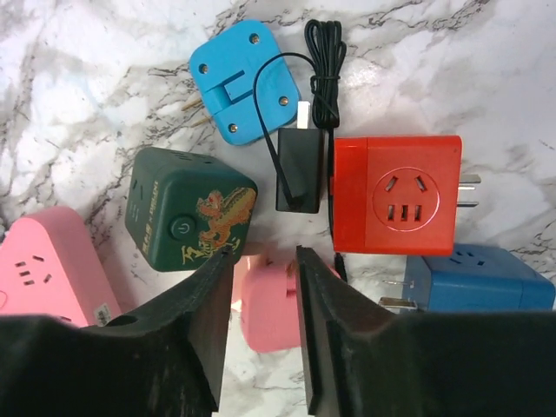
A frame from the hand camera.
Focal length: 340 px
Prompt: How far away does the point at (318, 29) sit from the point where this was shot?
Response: Approx. 0.199 m

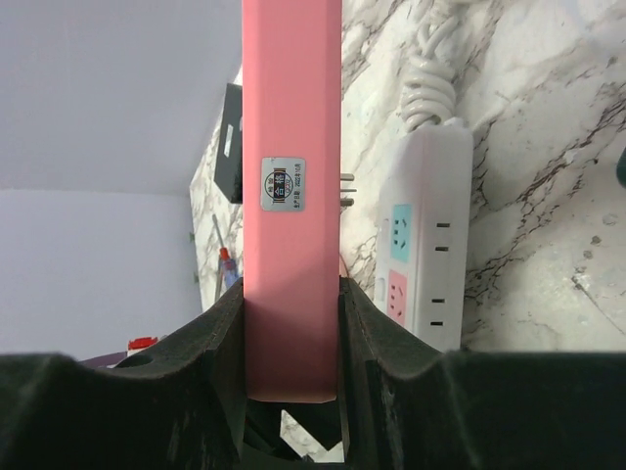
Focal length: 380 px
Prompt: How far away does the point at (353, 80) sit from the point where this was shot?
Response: Approx. 0.351 m

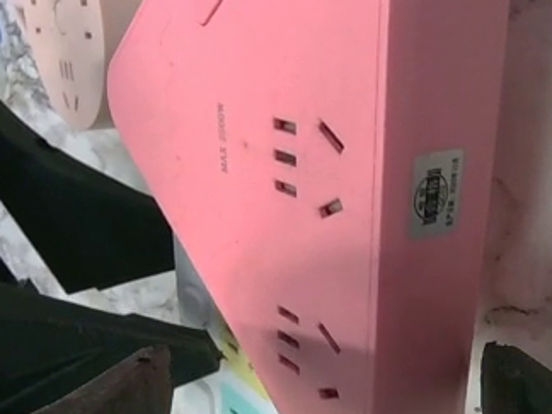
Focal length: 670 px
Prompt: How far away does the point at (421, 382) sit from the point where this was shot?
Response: Approx. 0.132 m

